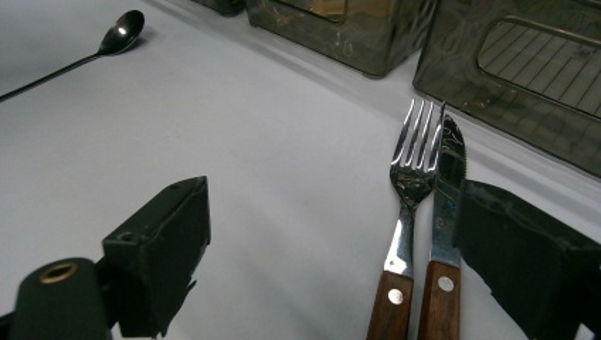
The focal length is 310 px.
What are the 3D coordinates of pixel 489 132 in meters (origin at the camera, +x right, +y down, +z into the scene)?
(0.117, -0.023, 0.189)

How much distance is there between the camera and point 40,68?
25.9cm

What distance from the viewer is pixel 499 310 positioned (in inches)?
4.88

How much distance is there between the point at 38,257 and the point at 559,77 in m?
0.337

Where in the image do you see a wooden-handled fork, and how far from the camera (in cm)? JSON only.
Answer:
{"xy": [411, 177], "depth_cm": 16.6}

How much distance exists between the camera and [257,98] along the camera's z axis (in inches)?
8.62

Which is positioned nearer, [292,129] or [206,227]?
[206,227]

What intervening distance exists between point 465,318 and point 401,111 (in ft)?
0.417

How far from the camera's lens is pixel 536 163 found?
17.1 centimetres

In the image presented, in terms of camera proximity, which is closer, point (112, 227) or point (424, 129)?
point (112, 227)

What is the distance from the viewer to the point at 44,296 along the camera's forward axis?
0.051 m

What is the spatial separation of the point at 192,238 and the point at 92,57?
26.8 cm

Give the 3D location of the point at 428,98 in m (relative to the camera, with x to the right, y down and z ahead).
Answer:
(0.088, -0.049, 0.210)

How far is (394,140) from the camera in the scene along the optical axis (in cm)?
18.6

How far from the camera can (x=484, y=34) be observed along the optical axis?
16.3 cm

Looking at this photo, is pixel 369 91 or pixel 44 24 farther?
pixel 44 24

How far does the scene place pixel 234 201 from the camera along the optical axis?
0.164 metres
